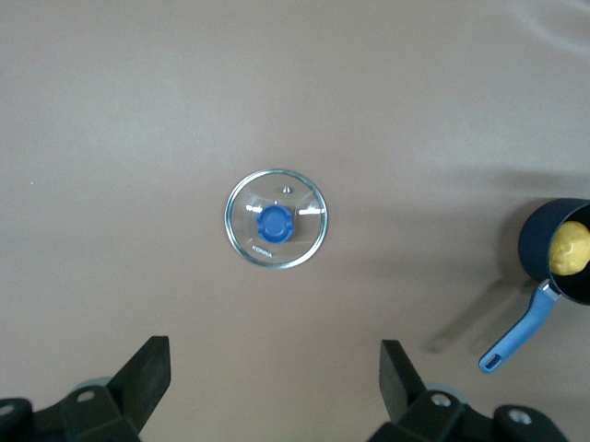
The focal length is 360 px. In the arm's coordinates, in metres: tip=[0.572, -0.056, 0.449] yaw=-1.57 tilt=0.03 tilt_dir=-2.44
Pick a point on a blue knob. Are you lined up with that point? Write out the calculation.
Blue knob: at (275, 220)
Where the gripper would land: (286, 235)
Error right in the image ≈ -0.017 m
Error up in the image ≈ 0.025 m
Image right, in the arm's axes = (cos(yaw), sin(yaw)) = (cos(-1.57), sin(-1.57)) = (0.001, -1.000)
Image up, in the arm's axes = (-sin(yaw), cos(yaw)) = (1.000, 0.001)
Move = error right · image right + error up · image up = -0.017 · (0.001, -1.000) + 0.025 · (1.000, 0.001) = (0.025, 0.017) m
Target = tip + move = (0.572, -0.056) + (0.025, 0.017) = (0.597, -0.039) m
Distance to move = √(0.025² + 0.017²) = 0.030 m
Lined up (within 0.02 m)? 0.030 ≥ 0.02, so no
